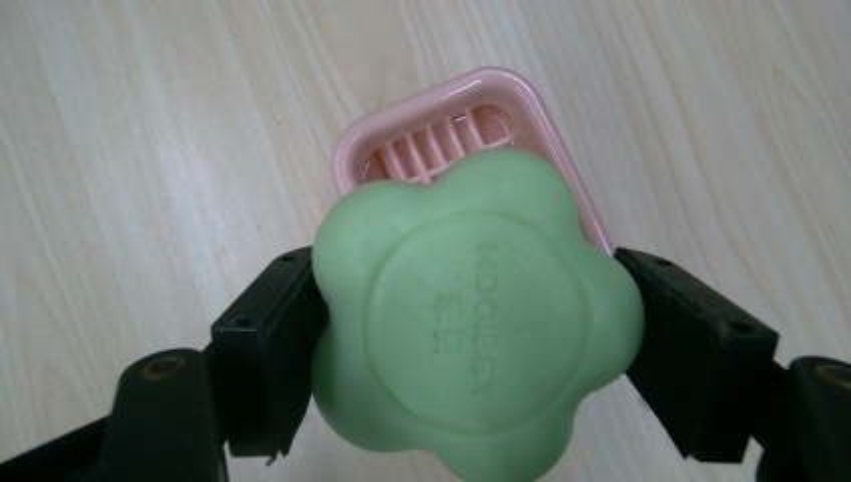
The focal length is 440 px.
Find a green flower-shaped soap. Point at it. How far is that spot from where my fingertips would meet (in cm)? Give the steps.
Where the fingertips would meet: at (459, 266), depth: about 11.2 cm
Green flower-shaped soap: at (486, 326), depth: about 6.6 cm
Forward = object depth - fingertip depth = 6.6 - 11.2 = -4.6 cm
Right of the fingertips: about 0.1 cm
Down from the fingertips: about 0.6 cm
Distance = sqrt(forward^2 + right^2 + down^2) = sqrt((-4.6)^2 + 0.1^2 + 0.6^2) = 4.6 cm
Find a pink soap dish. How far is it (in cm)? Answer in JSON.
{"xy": [480, 113], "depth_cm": 17.0}
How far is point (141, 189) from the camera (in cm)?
19.2
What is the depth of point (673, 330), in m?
0.075
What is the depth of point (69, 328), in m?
0.186
